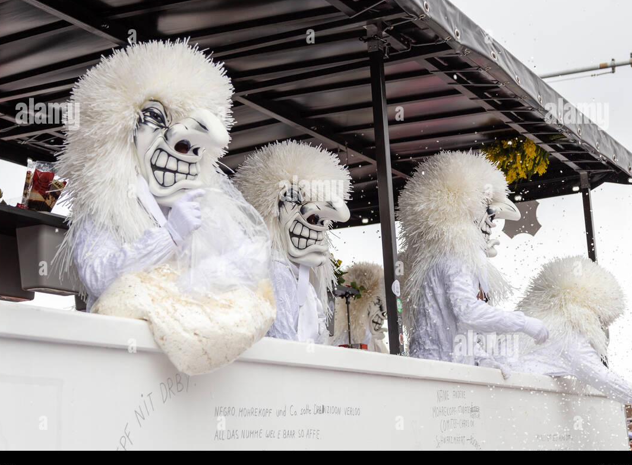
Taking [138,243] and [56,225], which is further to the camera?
[56,225]

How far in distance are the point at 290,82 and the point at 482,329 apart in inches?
77.5

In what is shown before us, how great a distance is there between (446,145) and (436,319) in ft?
6.42

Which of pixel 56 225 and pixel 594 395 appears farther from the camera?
pixel 594 395

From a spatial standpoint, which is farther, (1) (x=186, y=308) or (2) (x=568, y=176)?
(2) (x=568, y=176)

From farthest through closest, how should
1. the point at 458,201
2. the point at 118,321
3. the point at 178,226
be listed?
the point at 458,201 → the point at 178,226 → the point at 118,321

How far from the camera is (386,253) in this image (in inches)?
182

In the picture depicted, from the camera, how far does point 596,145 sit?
259 inches

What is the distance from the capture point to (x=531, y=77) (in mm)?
5587

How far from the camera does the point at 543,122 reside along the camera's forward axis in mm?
5990

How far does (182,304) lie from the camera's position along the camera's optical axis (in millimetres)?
3074

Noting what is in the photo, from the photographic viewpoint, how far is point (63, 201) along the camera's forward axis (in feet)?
11.9

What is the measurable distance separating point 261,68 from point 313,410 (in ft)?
8.18

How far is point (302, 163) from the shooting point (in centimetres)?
508

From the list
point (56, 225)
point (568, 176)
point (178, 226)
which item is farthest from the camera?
point (568, 176)

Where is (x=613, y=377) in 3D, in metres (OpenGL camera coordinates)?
(2.01, -0.98, -5.82)

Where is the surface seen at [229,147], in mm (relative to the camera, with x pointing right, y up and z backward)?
(-670, 656, -6643)

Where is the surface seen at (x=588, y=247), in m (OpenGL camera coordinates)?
(2.38, -0.13, -7.51)

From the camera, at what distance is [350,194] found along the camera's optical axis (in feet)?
25.9

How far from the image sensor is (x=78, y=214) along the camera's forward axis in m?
3.45

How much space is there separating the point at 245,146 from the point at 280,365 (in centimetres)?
342

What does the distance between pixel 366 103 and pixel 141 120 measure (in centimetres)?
267

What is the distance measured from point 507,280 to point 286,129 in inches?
78.6
